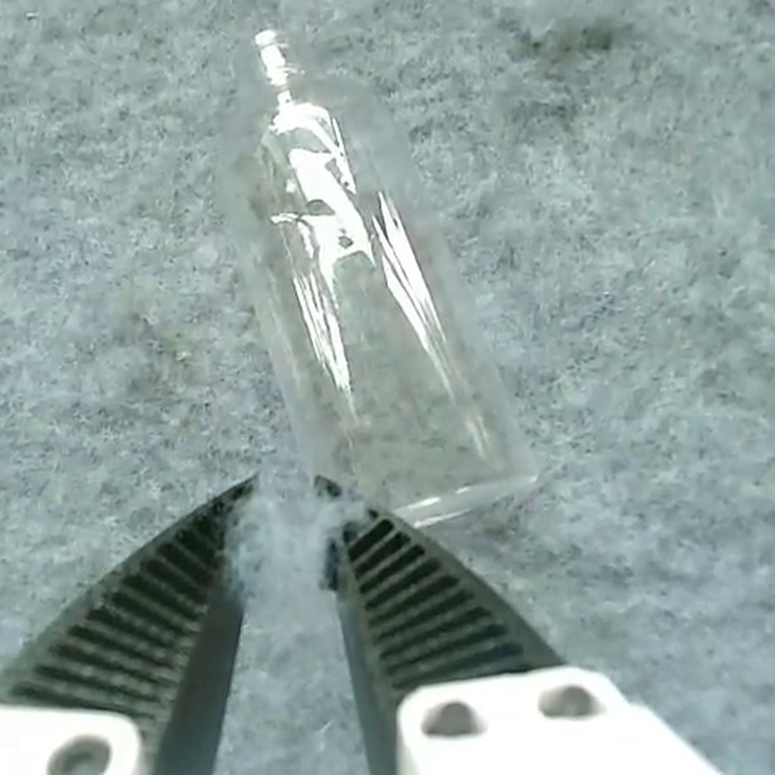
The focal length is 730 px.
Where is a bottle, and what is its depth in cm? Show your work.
Location: (396, 399)
Endpoints: (255, 314), (444, 242)
Apparent span = √((444 − 255)² + (314 − 242)²) = 202 px
True span ≈ 4.8 cm
Distance from the camera = focal length × true span ÷ apparent span = 730 × 4.8 ÷ 202 = 17.3 cm
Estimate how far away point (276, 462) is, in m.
0.17
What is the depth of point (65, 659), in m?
0.09
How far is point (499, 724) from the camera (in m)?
0.07
